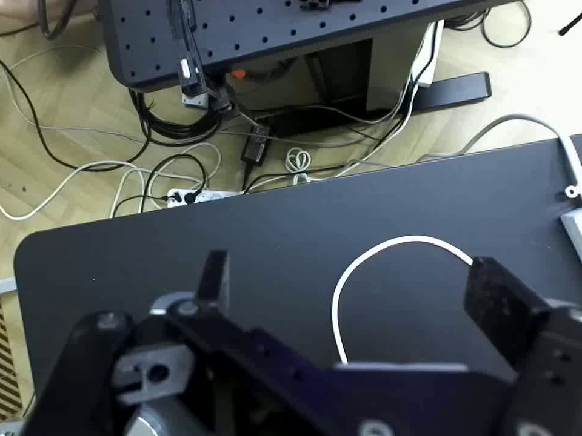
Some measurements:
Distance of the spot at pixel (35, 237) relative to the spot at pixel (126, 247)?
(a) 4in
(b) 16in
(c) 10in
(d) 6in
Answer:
(d) 6in
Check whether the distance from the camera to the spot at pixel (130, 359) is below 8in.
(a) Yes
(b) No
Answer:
(a) Yes
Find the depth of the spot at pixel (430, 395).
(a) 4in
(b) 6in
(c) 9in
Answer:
(a) 4in
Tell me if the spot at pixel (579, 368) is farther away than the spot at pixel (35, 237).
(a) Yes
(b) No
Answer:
(b) No
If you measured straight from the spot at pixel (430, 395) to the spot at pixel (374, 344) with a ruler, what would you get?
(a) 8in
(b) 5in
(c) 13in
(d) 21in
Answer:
(d) 21in
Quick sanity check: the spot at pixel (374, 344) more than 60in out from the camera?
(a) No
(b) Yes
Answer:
(a) No
